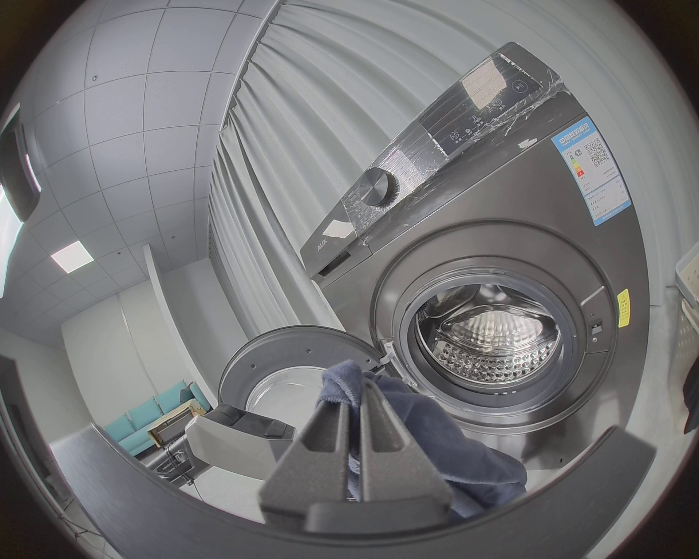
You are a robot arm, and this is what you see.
Pixel column 221, row 249 and pixel column 308, row 387 differ in depth, and the closer of them is pixel column 308, row 387.
The distance from the camera to pixel column 258, row 151 is 1.31 meters.
The depth of pixel column 219, row 325 exceeds that of pixel column 347, row 178 by 2.45 meters.
